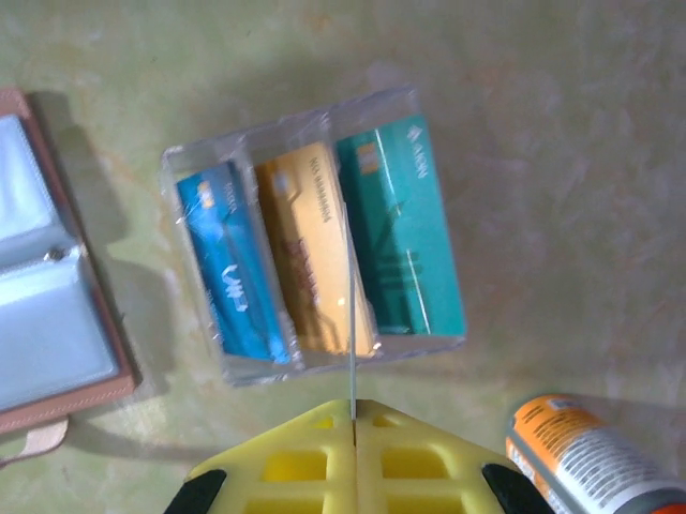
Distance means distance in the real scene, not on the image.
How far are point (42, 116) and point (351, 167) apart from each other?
0.156 meters

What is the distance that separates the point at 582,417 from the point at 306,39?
0.237 meters

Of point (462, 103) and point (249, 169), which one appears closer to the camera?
point (249, 169)

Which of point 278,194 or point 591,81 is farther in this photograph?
point 591,81

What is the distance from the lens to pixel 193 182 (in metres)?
0.188

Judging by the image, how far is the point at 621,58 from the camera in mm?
220

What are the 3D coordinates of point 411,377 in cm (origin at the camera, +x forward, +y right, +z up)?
(23.3, 3.6, -6.7)

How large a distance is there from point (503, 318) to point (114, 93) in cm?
23.4

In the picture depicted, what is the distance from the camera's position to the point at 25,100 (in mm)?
197

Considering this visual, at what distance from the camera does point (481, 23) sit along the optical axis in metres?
0.212

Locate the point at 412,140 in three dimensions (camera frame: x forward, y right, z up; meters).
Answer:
(0.153, 0.024, 0.043)

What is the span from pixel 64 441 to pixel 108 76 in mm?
192

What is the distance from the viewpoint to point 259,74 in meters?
0.207

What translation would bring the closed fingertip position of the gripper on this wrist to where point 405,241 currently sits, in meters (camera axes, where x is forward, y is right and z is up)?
(0.072, 0.022, 0.043)

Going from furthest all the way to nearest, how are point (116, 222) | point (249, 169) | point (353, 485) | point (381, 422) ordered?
point (116, 222), point (249, 169), point (381, 422), point (353, 485)

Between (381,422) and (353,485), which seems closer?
(353,485)

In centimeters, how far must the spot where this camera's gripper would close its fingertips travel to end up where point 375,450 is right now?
2.6

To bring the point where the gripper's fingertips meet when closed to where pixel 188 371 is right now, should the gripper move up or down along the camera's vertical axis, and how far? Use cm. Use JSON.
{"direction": "down", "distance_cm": 2.4}

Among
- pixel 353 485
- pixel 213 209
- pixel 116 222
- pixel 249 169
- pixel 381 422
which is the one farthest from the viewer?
pixel 116 222

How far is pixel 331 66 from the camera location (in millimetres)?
209

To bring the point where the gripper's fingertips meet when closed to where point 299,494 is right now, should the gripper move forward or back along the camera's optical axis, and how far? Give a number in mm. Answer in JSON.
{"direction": "back", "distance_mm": 35}

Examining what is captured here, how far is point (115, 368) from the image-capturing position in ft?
0.690

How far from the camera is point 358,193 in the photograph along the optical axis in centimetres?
17.2

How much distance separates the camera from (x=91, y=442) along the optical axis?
224 mm

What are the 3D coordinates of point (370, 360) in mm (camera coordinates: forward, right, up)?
(171, 10, -42)

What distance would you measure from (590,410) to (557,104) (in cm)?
17.7

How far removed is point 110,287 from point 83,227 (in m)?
0.033
